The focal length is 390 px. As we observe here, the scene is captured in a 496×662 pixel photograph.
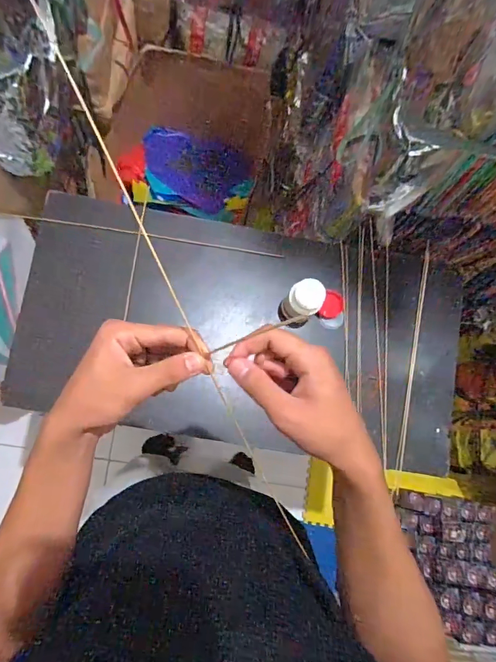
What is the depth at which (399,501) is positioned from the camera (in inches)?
50.93

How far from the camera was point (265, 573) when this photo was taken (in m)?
0.387

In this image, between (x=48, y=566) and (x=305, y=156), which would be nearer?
(x=48, y=566)

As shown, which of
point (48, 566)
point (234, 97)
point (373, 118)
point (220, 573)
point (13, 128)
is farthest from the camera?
point (234, 97)

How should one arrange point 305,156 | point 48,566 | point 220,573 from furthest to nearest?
point 305,156
point 220,573
point 48,566

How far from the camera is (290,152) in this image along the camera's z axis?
4.441 ft

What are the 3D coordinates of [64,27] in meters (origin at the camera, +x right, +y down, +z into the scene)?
(-0.341, -0.539, 0.731)

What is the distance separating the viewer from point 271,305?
716 millimetres

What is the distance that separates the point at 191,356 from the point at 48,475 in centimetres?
15.6

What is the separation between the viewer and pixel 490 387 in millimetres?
1367

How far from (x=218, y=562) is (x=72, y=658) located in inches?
6.20

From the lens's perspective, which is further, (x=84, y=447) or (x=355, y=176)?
(x=355, y=176)

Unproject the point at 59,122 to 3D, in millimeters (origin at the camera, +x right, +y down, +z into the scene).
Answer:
(-388, -412, 793)

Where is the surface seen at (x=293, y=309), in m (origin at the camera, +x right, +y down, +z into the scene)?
(0.068, -0.029, 0.672)

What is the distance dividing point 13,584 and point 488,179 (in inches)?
36.33

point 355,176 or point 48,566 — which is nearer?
point 48,566

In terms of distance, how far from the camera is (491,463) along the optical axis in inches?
49.95

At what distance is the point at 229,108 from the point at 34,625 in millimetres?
1577

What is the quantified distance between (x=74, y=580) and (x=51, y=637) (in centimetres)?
4.5

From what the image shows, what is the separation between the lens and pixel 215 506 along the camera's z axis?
1.451ft

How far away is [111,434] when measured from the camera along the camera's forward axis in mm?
1330

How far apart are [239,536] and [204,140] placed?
1.449m

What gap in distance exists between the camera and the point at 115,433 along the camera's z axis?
1.344m
